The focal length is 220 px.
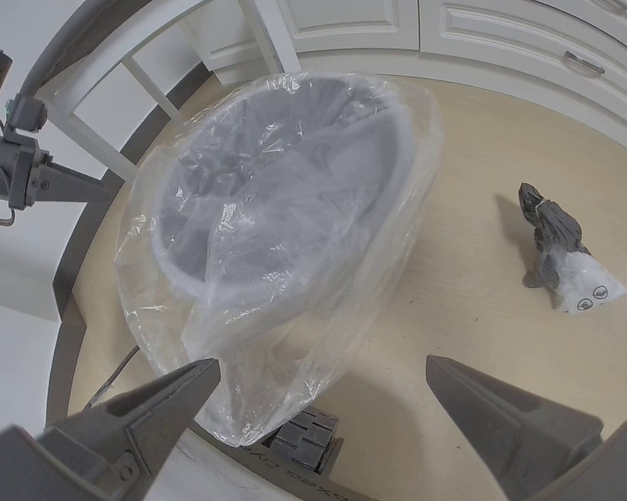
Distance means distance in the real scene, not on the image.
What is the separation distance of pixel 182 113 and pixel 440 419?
1269mm

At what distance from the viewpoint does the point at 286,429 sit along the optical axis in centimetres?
19.7

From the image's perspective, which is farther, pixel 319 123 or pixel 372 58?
pixel 372 58

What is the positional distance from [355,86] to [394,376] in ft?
1.132

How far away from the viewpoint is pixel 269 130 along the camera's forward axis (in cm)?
22.9

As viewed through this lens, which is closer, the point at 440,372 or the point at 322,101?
the point at 440,372

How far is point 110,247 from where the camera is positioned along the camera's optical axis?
0.617 m

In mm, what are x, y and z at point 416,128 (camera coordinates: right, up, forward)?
(68, 80, 129)

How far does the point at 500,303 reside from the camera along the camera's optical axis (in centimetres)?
26.7

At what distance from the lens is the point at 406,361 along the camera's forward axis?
28.2 centimetres

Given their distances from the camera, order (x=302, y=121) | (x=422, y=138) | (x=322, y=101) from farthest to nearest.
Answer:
(x=302, y=121), (x=322, y=101), (x=422, y=138)

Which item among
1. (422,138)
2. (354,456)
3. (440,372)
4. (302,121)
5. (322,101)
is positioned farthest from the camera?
(354,456)

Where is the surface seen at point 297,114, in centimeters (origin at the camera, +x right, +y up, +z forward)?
(-1.7, 14.2, 21.2)

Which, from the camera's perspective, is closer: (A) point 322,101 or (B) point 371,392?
(A) point 322,101

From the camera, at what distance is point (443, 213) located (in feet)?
1.133

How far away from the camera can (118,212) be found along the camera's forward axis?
67.6 cm

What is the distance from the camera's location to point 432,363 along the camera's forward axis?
0.282 feet

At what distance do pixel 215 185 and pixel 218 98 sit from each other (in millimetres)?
791

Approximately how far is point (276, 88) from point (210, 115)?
7.8 centimetres

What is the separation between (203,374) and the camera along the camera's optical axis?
0.075 metres

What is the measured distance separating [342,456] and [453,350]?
0.223 m

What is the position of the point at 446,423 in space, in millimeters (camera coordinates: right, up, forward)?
(180, -237, 230)

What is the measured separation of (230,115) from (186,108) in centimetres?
91.4
